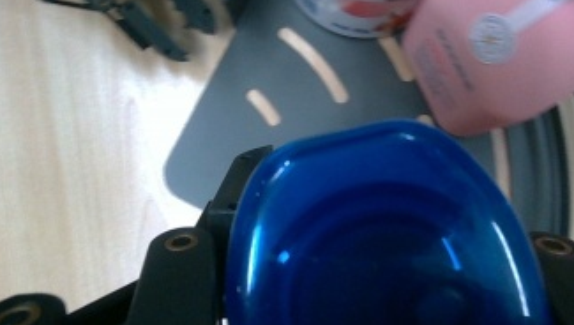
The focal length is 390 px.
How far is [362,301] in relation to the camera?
0.07m

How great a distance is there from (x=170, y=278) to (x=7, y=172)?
215mm

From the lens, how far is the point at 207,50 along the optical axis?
0.744ft

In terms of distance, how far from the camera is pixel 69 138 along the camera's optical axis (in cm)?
22.8

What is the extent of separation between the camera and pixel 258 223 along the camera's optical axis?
0.229 ft

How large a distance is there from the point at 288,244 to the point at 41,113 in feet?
0.72

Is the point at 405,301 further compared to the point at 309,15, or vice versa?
the point at 309,15

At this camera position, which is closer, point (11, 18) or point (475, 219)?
point (475, 219)

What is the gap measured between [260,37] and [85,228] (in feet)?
0.49

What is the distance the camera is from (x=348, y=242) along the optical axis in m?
0.07

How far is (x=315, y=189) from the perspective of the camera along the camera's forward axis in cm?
7.0

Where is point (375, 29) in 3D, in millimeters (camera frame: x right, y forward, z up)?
(48, 206, 72)

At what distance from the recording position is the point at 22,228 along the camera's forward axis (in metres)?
0.23

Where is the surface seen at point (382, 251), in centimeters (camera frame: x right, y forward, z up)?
(1.7, 6.6, -1.6)

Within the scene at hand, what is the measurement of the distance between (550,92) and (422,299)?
104 mm

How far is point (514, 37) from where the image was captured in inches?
4.87

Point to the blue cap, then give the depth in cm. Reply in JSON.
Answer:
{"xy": [385, 251], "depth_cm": 6.6}
